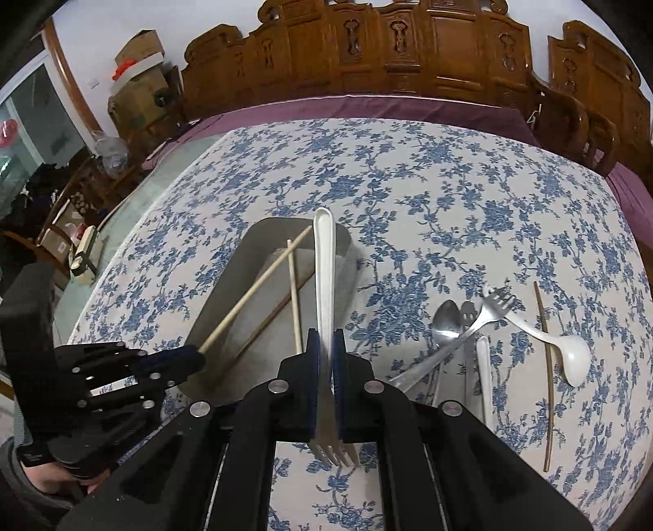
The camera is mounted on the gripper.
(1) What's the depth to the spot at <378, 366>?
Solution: 21.7 centimeters
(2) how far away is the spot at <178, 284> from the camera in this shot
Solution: 33.3 centimeters
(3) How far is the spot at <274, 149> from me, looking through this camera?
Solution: 50.2 centimeters
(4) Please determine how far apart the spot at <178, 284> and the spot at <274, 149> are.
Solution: 35.6 centimeters
